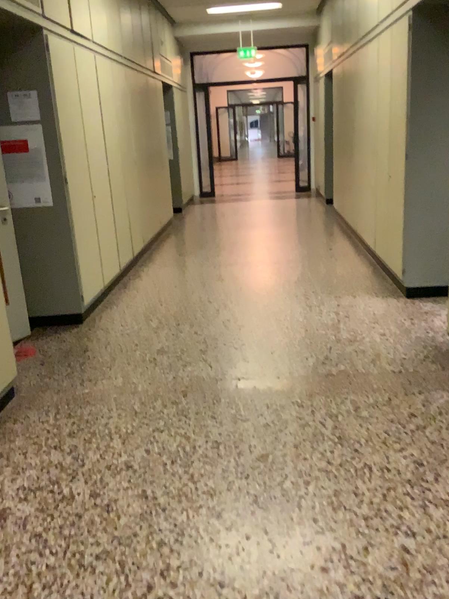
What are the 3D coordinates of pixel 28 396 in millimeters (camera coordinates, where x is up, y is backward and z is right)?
(-577, -3533, -1166)

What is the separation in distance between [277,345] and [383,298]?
1.33m

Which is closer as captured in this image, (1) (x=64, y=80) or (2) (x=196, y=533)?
(2) (x=196, y=533)

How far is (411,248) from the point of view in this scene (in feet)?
15.3

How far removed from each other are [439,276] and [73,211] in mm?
2942

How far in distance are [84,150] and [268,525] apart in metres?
3.54

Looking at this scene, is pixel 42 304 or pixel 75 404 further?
pixel 42 304

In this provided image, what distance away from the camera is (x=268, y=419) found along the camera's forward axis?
3.12 metres

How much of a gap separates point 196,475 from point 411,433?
3.49ft

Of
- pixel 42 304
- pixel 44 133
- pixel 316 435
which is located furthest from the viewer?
pixel 42 304

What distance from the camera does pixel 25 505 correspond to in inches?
97.9

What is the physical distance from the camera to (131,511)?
2.41m

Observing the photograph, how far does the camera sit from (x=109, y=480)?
8.64 ft

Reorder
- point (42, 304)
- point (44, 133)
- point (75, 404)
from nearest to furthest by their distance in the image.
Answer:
1. point (75, 404)
2. point (44, 133)
3. point (42, 304)

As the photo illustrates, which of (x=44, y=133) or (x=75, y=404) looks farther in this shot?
(x=44, y=133)

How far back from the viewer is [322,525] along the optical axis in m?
2.27

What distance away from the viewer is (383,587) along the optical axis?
6.37ft

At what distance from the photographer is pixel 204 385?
11.7 ft

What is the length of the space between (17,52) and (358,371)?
3.23 m

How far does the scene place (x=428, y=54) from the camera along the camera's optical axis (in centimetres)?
431

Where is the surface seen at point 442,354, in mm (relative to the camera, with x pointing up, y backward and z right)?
(-351, -3784, 1392)

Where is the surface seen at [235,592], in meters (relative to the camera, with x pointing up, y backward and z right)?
(-0.97, -1.97, 0.04)

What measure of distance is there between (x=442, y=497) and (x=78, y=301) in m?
3.23
